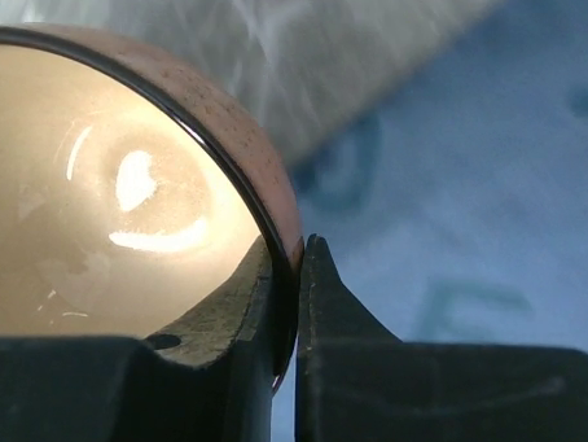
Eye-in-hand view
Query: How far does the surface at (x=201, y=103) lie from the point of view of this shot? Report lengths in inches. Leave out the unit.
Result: 4.6
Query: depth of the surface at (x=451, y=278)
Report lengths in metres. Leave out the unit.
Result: 0.197
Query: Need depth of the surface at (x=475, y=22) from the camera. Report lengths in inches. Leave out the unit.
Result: 6.0
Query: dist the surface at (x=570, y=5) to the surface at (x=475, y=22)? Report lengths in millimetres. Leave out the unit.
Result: 27
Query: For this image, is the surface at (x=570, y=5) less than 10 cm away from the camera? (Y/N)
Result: N
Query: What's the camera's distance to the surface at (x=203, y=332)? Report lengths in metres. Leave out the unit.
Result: 0.081
